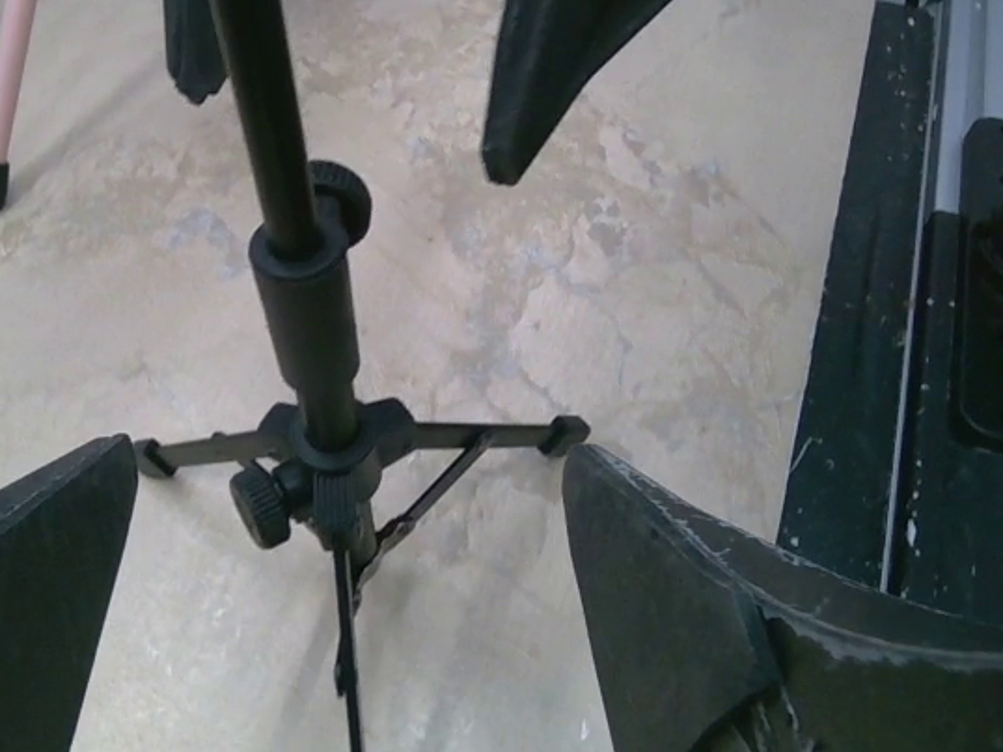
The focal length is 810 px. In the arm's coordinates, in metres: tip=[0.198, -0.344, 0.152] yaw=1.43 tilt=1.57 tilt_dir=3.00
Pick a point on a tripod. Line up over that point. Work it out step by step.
Tripod: at (334, 439)
Spot straight below the gripper: (400, 700)
Gap right in the picture: about -0.009 m
Gap up in the picture: about 0.031 m
Picture right, in the arm's axes = (cos(yaw), sin(yaw)) = (cos(1.43), sin(1.43)) = (0.140, 0.990)
Picture up, in the arm's axes = (-sin(yaw), cos(yaw)) = (-0.990, 0.140)
Move = gap right * picture right + gap up * picture up = -0.009 * (0.140, 0.990) + 0.031 * (-0.990, 0.140) = (-0.032, -0.005) m
Goal = tip + move = (0.198, -0.344) + (-0.032, -0.005) = (0.166, -0.349) m
Distance to move = sqrt((-0.032)^2 + (-0.005)^2) = 0.032 m
Lined up to begin with (within 0.02 m)? 0.032 >= 0.02, so no
